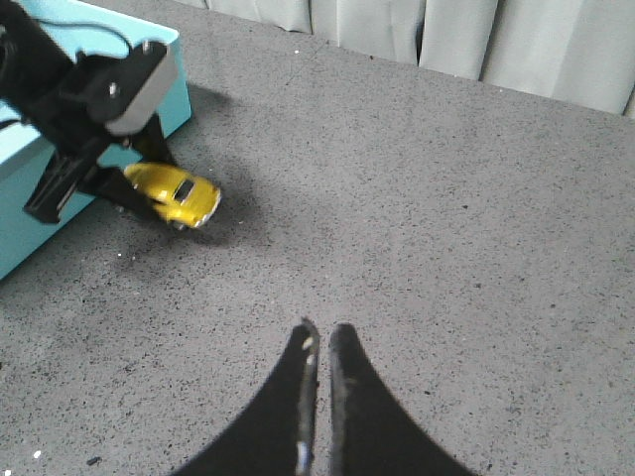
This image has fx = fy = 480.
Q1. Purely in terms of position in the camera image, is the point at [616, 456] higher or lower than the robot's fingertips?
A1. In the camera image, the point at [616, 456] appears lower than the robot's fingertips.

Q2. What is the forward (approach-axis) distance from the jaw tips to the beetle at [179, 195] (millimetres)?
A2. I'd say 301 mm.

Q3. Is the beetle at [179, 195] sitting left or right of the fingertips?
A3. Hmm, left.

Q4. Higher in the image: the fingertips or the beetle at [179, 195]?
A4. In the image, the beetle at [179, 195] appears higher than the fingertips.

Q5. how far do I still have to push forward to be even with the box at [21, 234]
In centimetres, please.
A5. The box at [21, 234]: 30.9 cm.

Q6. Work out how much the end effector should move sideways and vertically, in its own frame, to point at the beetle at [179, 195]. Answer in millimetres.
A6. Move the gripper 117 mm left and 49 mm down.

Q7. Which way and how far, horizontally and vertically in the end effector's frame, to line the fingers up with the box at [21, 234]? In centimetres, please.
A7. Aligning the claw with the box at [21, 234] in gripper coordinates takes 26.2 cm left and 8.7 cm down.

